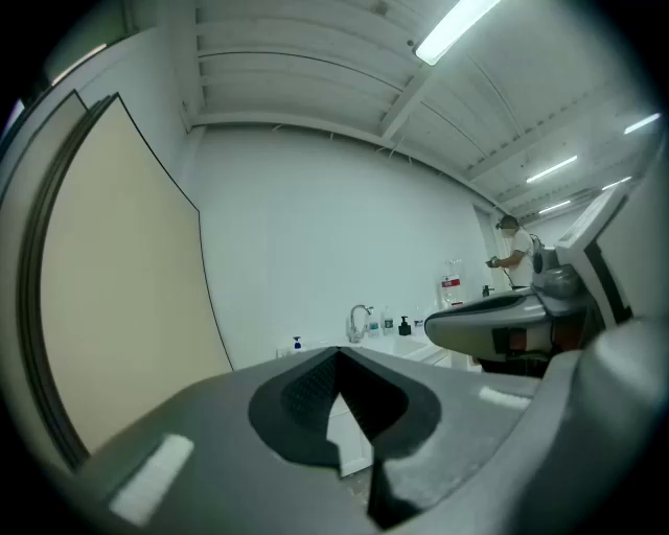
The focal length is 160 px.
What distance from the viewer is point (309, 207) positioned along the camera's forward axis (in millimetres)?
1178

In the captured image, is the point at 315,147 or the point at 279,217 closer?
the point at 279,217

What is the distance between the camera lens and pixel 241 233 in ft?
3.162

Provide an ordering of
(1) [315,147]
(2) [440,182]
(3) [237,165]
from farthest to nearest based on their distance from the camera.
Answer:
(2) [440,182] > (1) [315,147] > (3) [237,165]

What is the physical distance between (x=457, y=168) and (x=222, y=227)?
3.426 metres

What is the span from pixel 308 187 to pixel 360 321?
1.141 m

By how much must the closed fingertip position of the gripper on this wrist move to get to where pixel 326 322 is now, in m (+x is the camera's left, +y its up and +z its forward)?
(0.076, -0.325, 0.942)

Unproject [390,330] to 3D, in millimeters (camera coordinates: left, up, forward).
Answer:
(-409, -481, 1118)

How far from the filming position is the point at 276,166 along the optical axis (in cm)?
114.4

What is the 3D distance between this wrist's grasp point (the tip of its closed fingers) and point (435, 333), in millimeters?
83

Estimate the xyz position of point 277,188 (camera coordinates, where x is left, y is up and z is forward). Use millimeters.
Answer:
(460, 617, 1112)

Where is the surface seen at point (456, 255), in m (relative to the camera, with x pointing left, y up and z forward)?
(-1.586, 0.162, 1.798)

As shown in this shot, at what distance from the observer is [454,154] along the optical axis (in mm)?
1787

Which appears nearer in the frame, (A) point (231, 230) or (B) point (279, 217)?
(A) point (231, 230)

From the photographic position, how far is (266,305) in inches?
36.91

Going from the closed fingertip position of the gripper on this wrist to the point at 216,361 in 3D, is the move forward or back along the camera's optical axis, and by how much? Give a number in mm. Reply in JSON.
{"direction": "forward", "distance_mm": 545}

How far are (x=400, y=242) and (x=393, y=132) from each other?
1221 millimetres

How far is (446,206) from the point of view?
1.971 meters

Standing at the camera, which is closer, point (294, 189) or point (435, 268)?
point (294, 189)

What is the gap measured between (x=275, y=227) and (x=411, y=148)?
2061mm

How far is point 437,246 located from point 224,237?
2074mm

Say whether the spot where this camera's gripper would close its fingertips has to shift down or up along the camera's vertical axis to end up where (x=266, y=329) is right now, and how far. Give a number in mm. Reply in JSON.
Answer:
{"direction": "down", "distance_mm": 338}

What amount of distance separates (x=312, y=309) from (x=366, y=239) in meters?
0.719

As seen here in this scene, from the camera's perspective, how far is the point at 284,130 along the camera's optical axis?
1251 mm

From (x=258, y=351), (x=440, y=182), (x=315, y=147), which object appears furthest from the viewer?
(x=440, y=182)

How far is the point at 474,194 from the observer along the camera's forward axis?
2.666 m

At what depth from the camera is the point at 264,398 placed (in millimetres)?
48
